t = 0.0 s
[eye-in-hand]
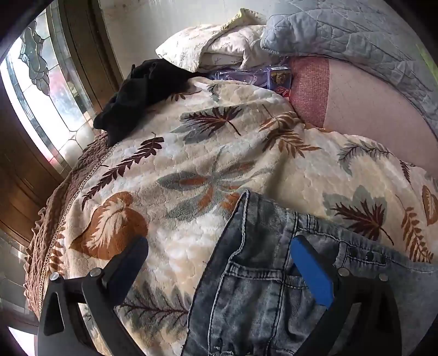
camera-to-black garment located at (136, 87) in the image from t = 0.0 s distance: 35.2 centimetres
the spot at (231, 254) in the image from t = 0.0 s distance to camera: 16.4 centimetres
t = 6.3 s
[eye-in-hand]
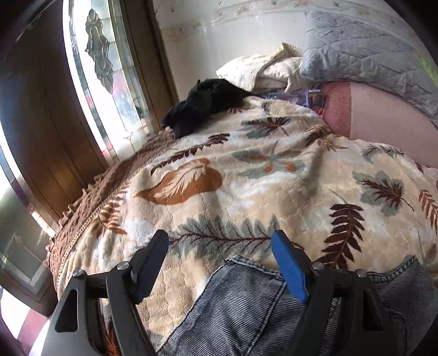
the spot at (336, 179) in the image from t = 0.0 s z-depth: 24.2 centimetres
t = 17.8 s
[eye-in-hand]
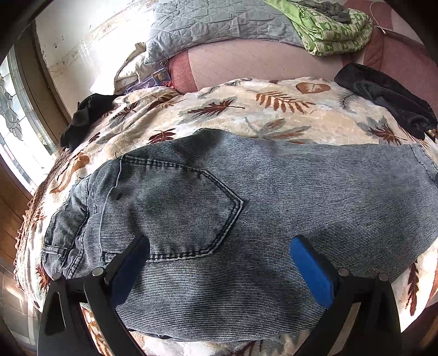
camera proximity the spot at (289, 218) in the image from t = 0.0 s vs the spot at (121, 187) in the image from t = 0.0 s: the spot at (289, 218) in the image from t = 0.0 s
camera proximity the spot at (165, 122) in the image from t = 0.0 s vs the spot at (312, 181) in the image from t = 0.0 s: the spot at (312, 181) in the image from t = 0.0 s
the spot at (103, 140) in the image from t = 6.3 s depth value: 67.9 centimetres
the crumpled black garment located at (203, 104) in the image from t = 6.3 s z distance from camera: 51.0 centimetres
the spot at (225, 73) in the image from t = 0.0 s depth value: 36.5 centimetres
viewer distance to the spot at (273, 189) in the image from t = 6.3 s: 22.3 centimetres
